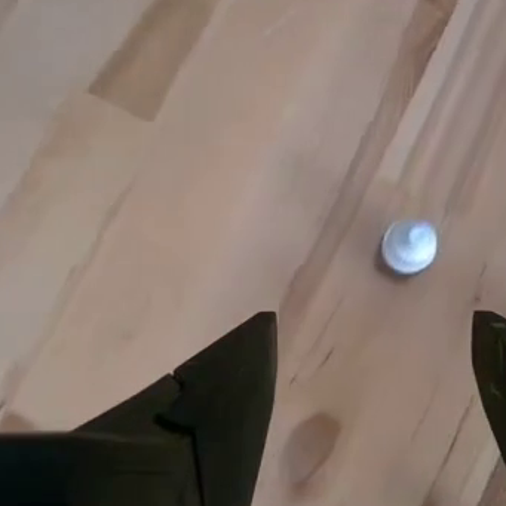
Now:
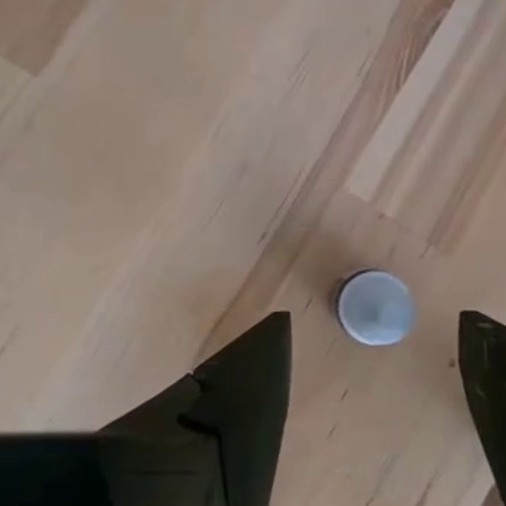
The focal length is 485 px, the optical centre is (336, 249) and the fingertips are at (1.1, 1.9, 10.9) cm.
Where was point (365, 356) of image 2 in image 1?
[406, 291]
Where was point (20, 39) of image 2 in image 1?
[137, 97]
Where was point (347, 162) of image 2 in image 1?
[377, 157]
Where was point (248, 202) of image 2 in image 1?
[306, 194]
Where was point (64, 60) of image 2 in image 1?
[169, 107]
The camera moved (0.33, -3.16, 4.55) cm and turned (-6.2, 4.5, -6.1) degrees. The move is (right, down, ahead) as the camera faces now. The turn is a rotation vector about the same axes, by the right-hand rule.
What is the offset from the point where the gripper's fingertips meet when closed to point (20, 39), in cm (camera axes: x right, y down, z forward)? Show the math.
Same point in image 1: (137, 97)
Lens distortion: small
Corrected for the turn = (137, 97) rotated by (6.2, -4.5, 6.1) degrees = (103, 6)
Shift in x = 103 - 20 = 83 px
Pixels from centre = 103 - 336 = -233 px
Depth = (focal length * move right - pixels from centre * move ahead) / shift = (485 * 0.33 - (-233) * 4.55) / 83 = (160.05 - (-1060.15)) / 83 = 1220.2 / 83 = 14.7 cm
Right of the camera: about -9.7 cm
Down from the camera: about -6.5 cm
From the fingertips = (right, down, depth) - fingertips = (-9.7, -6.5, 14.7) - (1.1, 1.9, 10.9) = (-10.8, -8.4, 3.8) cm
Between the fingers? no
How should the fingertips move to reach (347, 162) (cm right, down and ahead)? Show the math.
Same point in image 1: (377, 157)
Lens distortion: small
Corrected for the turn = (377, 157) rotated by (6.2, -4.5, 6.1) degrees = (352, 105)
Shift in y = 105 - 162 = -57 px
Pixels from centre = 105 - 249 = -144 px
Depth = (focal length * move down - pixels from centre * move ahead) / shift = (485 * (-3.16) - (-144) * 4.55) / (-57) = (-1532.6 - (-655.2)) / (-57) = -877.4 / (-57) = 15.4 cm
Right of the camera = (x - centre x) * depth / focal length = (347 - 336) * 15.4 / 485 = 0.3 cm
Down from the camera = (y - centre y) * depth / focal length = (162 - 249) * 15.4 / 485 = -2.8 cm
From the fingertips = (right, down, depth) - fingertips = (0.3, -2.8, 15.4) - (1.1, 1.9, 10.9) = (-0.8, -4.7, 4.5) cm
Between the fingers? no
